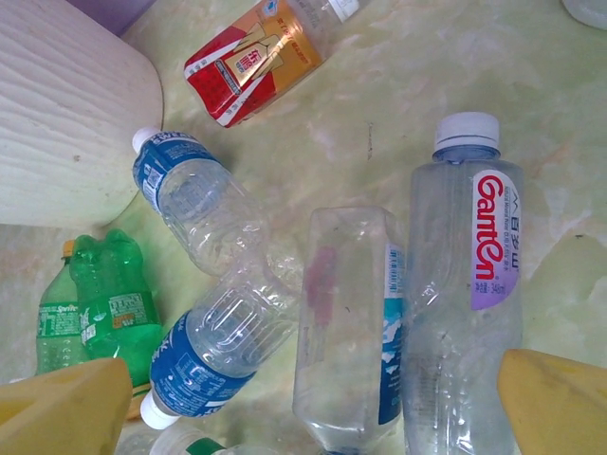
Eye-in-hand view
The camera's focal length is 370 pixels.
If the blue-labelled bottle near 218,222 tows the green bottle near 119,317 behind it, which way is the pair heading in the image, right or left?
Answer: right
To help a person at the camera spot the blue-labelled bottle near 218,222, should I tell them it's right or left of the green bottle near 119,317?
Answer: right
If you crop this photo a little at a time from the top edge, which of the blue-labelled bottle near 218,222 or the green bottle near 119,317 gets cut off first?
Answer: the blue-labelled bottle
